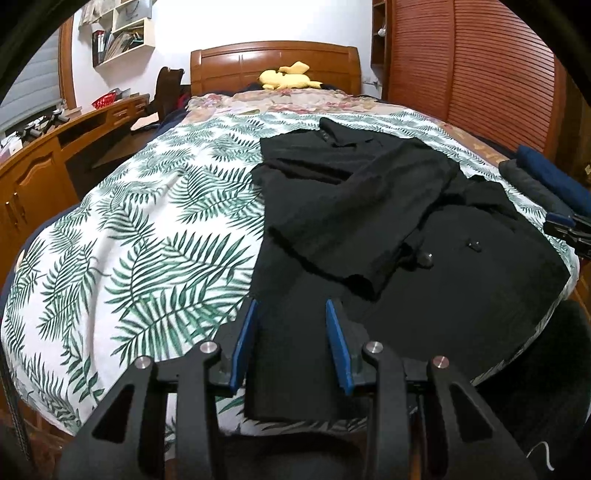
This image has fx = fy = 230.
distance from camera to the spot at <451, 349>	13.0 centimeters
distance from camera to the spot at <161, 342>	13.5 centimeters
distance from camera to the spot at <335, 251>	19.0 centimeters
